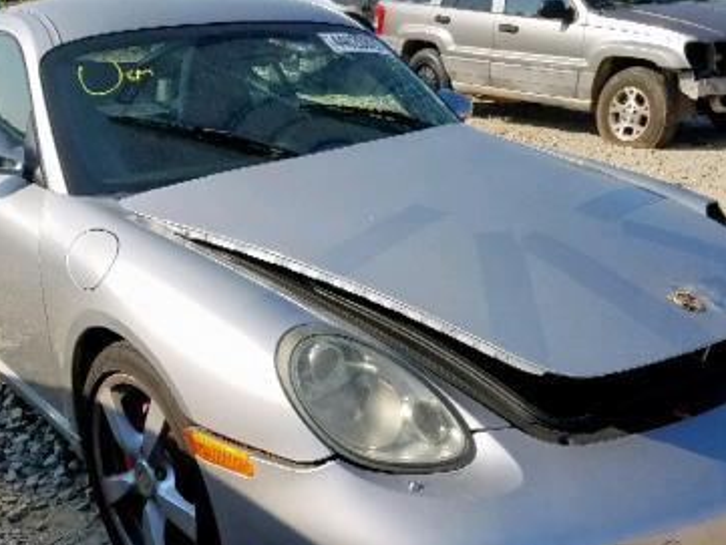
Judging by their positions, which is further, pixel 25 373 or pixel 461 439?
pixel 25 373

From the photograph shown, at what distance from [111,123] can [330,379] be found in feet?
4.42

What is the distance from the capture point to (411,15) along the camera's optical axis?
33.7 feet

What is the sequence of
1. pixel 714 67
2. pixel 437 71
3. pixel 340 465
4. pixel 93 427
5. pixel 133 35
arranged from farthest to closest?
pixel 437 71, pixel 714 67, pixel 133 35, pixel 93 427, pixel 340 465

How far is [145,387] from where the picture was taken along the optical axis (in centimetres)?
240

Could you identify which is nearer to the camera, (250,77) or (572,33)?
(250,77)

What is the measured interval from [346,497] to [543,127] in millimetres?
8532

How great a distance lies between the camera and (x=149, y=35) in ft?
10.7

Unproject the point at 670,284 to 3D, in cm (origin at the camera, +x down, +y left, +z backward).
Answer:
(3, -76, -239)

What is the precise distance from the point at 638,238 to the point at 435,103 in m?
1.34

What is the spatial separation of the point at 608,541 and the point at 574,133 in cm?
818

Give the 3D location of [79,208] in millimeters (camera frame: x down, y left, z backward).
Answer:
(-185, 819, -2752)

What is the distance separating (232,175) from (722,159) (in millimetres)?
6667

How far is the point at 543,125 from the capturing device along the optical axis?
10.2 metres

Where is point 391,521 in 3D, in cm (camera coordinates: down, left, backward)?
(51, -6, -192)

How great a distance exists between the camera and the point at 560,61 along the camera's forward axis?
9.14 metres

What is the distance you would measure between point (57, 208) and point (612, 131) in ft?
23.1

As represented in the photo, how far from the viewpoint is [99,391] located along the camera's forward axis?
264cm

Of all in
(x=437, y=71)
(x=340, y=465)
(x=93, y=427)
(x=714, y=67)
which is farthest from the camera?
(x=437, y=71)

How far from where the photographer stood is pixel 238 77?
325 cm

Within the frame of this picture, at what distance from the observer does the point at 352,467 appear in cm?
201

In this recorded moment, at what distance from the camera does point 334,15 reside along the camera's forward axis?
380cm
